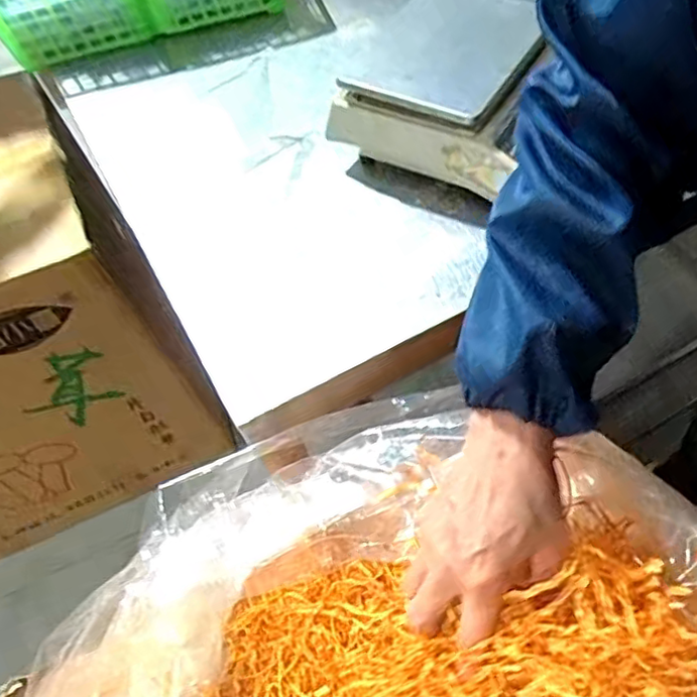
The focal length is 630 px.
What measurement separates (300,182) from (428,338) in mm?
235

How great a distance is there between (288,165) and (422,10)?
0.193m

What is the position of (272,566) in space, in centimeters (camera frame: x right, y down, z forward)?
(-5.8, 17.8, 51.4)

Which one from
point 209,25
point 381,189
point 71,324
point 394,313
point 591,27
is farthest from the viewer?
point 71,324

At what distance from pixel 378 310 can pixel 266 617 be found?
363 mm

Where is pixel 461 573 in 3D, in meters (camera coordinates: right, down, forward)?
(0.063, 0.126, 0.335)

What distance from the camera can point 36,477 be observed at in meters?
1.141

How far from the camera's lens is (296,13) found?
83.2 cm

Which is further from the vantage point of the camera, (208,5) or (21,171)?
(21,171)

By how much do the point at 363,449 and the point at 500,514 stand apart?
0.180 meters

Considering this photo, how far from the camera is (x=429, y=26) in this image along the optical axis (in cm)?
60.7

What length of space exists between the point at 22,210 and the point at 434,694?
84.9cm

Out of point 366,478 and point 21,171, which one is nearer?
point 366,478

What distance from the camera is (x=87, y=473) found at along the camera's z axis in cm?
118.6

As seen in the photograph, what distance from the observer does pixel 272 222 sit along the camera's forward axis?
27.28 inches

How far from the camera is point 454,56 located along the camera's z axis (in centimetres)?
57.8

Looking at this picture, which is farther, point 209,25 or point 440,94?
point 209,25

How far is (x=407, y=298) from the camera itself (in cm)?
74.7

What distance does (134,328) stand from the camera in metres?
1.018

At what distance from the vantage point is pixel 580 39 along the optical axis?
0.332m

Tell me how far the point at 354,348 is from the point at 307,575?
1.031 feet

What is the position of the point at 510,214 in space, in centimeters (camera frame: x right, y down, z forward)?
(9.1, -7.2, 34.5)

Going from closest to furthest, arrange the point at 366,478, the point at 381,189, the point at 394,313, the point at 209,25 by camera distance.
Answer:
1. the point at 366,478
2. the point at 381,189
3. the point at 394,313
4. the point at 209,25
